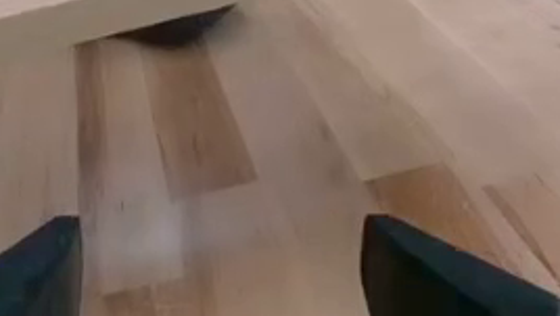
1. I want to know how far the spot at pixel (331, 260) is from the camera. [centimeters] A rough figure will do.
Its depth is about 29 centimeters.
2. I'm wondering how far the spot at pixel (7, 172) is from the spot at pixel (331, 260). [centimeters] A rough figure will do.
About 19 centimeters, straight-line.
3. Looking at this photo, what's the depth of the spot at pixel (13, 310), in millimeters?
About 68 millimeters from the camera.
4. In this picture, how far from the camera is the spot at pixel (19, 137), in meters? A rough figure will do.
Maybe 0.38 meters.
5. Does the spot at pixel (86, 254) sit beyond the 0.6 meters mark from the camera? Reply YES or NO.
NO
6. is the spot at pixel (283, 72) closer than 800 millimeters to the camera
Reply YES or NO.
YES
